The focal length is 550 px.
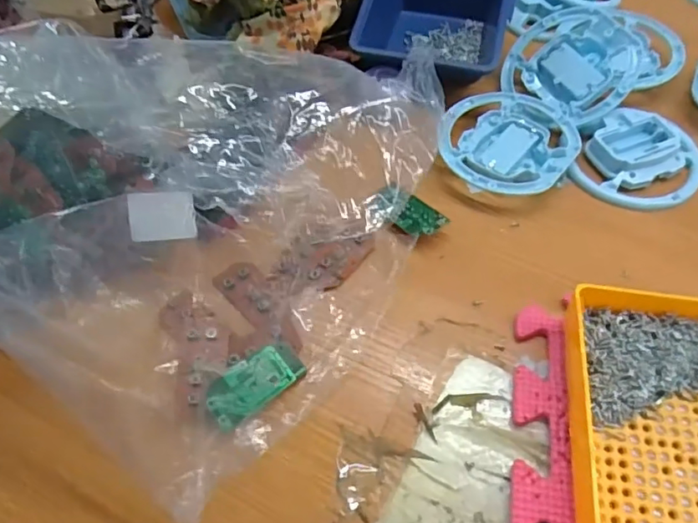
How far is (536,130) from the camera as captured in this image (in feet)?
1.397

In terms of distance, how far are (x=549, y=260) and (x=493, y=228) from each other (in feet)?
0.145

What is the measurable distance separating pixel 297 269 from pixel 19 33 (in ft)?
0.739

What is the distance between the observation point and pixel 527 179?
0.402 m

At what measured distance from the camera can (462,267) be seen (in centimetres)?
37.5

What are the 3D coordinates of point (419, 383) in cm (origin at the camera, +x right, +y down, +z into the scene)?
(4.2, 7.4, 32.8)

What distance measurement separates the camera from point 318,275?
373 millimetres

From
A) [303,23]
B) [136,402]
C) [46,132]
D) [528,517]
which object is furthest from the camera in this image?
[303,23]

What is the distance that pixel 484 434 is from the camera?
1.020 feet

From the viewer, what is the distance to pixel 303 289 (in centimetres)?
36.7

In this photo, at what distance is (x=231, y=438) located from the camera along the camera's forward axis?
1.028ft

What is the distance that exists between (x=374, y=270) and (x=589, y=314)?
0.137m

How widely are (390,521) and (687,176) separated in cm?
33.0

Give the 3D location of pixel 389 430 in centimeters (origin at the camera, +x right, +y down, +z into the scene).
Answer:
(2.4, 9.8, 31.5)

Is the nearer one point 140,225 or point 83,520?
point 83,520

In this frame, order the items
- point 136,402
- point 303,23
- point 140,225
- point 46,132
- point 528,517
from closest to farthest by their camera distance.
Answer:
point 528,517 < point 136,402 < point 140,225 < point 46,132 < point 303,23

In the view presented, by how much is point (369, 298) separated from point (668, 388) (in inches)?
7.06

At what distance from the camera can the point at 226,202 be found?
0.355 m

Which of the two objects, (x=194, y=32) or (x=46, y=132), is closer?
(x=46, y=132)

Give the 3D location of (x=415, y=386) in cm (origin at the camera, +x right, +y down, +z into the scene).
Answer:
(4.0, 7.5, 32.7)

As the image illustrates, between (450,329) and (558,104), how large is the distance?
8.71 inches

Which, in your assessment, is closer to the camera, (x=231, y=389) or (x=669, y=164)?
(x=231, y=389)

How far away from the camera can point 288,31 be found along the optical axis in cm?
45.9
